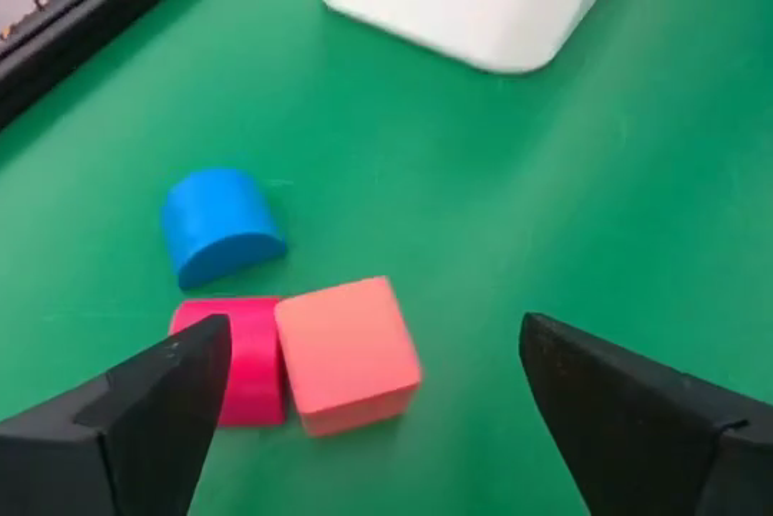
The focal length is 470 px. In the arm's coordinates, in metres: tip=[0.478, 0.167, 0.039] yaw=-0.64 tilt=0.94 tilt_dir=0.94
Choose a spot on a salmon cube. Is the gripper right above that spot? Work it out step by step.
Salmon cube: at (345, 351)
Going straight down, the gripper lands at: (374, 343)
Gap right in the image ≈ -0.007 m
Gap up in the image ≈ -0.003 m
Image right, in the arm's axes = (cos(yaw), sin(yaw)) = (cos(-0.64), sin(-0.64)) = (0.802, -0.597)
Image up, in the arm's axes = (-sin(yaw), cos(yaw)) = (0.597, 0.802)
Move = gap right × image right + gap up × image up = -0.007 × (0.802, -0.597) + (-0.003) × (0.597, 0.802) = (-0.007, 0.002) m
Target = tip + move = (0.478, 0.167) + (-0.007, 0.002) = (0.471, 0.169) m
Length of the move = √((-0.007)² + 0.002²) = 0.007 m
Lined up (within 0.02 m)? 0.007 < 0.02, so yes
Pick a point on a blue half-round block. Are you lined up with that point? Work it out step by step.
Blue half-round block: at (221, 227)
Going straight down, the gripper lands at: (374, 343)
Gap right in the image ≈ -0.044 m
Gap up in the image ≈ 0.044 m
Image right, in the arm's axes = (cos(yaw), sin(yaw)) = (cos(-0.64), sin(-0.64)) = (0.802, -0.597)
Image up, in the arm's axes = (-sin(yaw), cos(yaw)) = (0.597, 0.802)
Move = gap right × image right + gap up × image up = -0.044 × (0.802, -0.597) + 0.044 × (0.597, 0.802) = (-0.009, 0.062) m
Target = tip + move = (0.478, 0.167) + (-0.009, 0.062) = (0.469, 0.229) m
Length of the move = √((-0.009)² + 0.062²) = 0.063 m
Lined up (within 0.02 m)? 0.063 ≥ 0.02, so no
